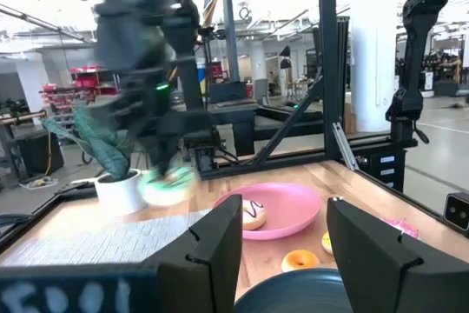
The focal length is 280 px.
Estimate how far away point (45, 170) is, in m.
2.999
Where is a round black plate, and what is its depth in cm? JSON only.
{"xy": [306, 291], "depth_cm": 29.9}
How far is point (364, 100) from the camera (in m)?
3.343
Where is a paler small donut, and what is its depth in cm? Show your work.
Location: (300, 260)
Edges: (282, 262), (316, 256)
Size in the image = sqrt((316 - 282)**2 + (262 - 256)**2) = 35 px
True size ~ 4.6 cm
Distance from the camera = focal length * true size / size in the image = 280 * 4.6 / 35 = 36.8 cm
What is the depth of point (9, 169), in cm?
293.0
